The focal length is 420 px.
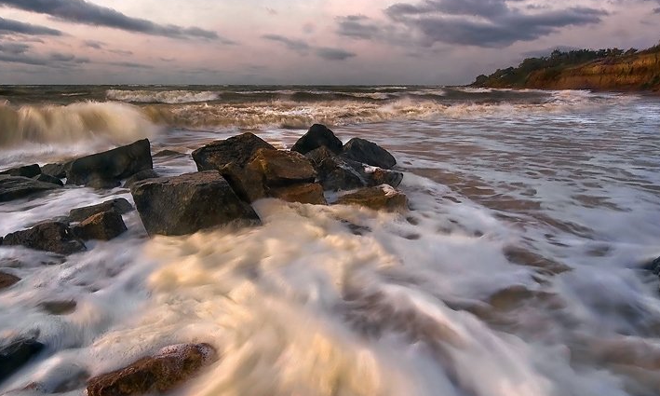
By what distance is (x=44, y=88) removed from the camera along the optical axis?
34003 millimetres

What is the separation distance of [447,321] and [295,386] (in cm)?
90

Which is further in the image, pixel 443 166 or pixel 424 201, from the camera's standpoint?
pixel 443 166

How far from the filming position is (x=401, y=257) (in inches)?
121

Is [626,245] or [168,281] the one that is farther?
[626,245]

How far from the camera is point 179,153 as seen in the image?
7.44 m

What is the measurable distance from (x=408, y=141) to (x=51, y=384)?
8.49 m

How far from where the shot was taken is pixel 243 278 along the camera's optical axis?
2.71m

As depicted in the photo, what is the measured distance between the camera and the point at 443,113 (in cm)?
1717

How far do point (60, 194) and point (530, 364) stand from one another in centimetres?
492

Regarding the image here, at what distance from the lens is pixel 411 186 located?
5061 mm

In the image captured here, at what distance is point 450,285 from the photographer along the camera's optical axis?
2.73 m

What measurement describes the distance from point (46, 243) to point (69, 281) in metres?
0.64

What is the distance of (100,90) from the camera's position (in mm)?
32427

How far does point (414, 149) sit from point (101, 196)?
18.3ft

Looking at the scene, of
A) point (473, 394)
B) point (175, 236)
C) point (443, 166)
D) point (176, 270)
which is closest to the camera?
point (473, 394)

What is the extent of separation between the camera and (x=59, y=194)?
4659mm

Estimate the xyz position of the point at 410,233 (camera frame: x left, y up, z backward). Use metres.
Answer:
(-0.63, -0.28, -3.55)

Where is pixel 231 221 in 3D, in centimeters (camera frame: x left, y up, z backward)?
(85, -19, -349)

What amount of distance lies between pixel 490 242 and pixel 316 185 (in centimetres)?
161

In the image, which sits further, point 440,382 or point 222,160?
point 222,160

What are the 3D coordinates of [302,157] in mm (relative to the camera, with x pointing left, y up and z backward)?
(328, 457, -4517)

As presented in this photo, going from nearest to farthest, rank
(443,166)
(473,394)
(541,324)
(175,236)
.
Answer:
1. (473,394)
2. (541,324)
3. (175,236)
4. (443,166)
